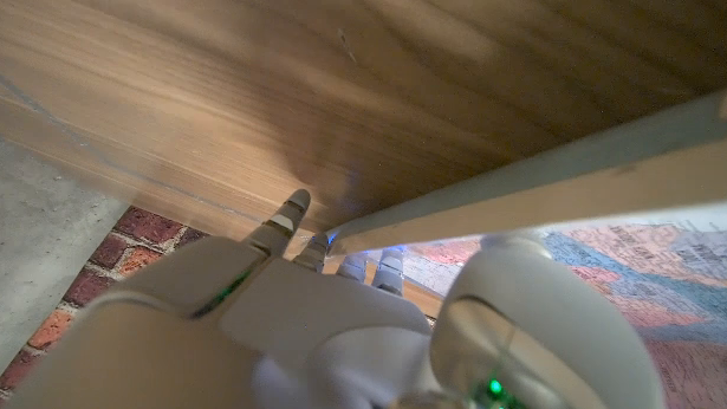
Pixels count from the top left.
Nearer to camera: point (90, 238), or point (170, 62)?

Point (170, 62).

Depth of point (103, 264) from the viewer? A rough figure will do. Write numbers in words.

Fifty-three centimetres.

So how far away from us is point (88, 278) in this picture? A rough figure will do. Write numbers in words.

Fifty-two centimetres.

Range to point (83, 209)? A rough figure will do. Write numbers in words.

Fifty-five centimetres.

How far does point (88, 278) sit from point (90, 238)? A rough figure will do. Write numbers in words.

Nine centimetres.

